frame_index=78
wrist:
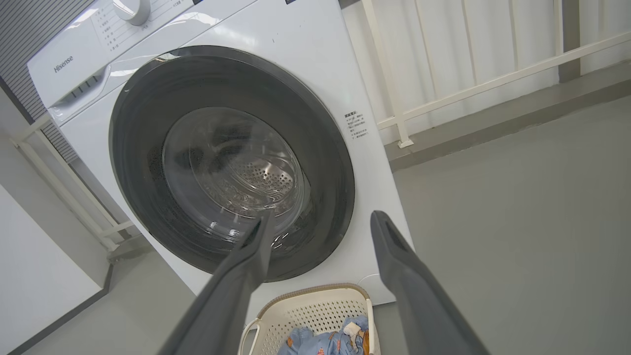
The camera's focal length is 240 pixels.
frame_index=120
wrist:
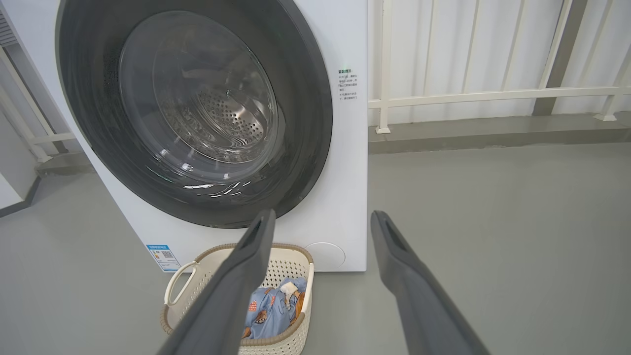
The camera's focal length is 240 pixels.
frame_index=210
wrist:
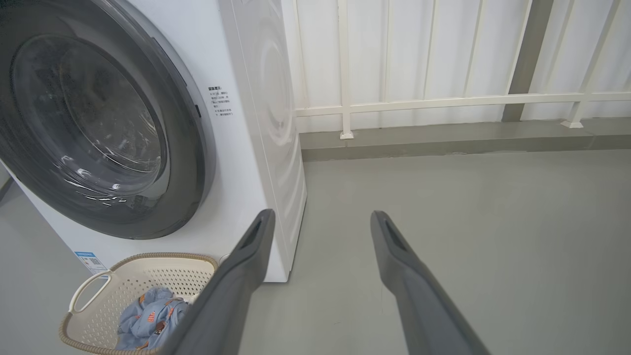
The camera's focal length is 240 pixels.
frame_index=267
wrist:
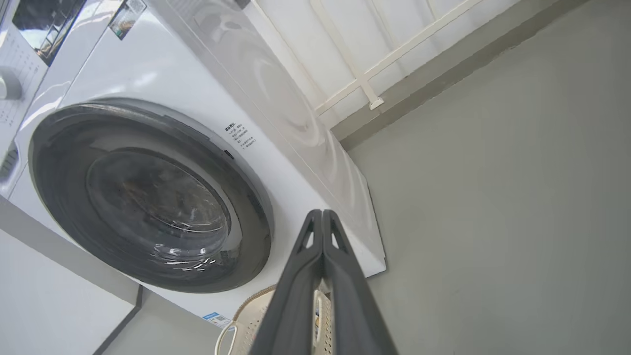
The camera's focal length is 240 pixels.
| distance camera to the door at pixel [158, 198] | 0.528 meters |
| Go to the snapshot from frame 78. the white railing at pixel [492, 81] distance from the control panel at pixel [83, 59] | 1.359 meters |
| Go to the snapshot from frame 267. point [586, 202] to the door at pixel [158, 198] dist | 0.826 meters |
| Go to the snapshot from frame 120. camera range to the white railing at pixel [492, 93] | 1.064 meters |
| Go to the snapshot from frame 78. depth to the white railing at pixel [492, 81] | 1.036 meters |
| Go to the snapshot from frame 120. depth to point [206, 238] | 0.567 meters |
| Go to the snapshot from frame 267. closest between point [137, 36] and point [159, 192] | point [137, 36] |
